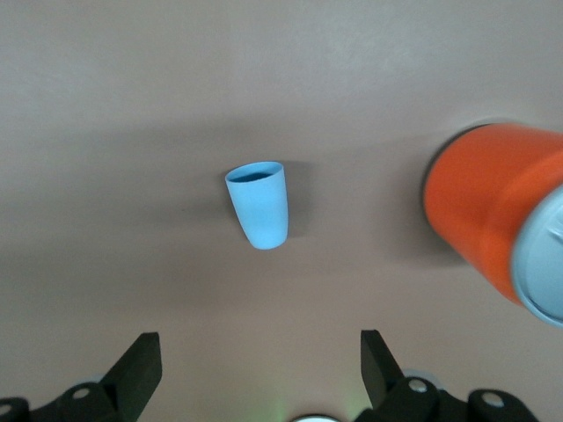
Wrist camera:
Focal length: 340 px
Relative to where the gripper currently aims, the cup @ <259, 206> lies 1.8 centimetres left and 3.5 centimetres up.
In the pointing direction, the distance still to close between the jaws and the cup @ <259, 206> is 28.3 centimetres.
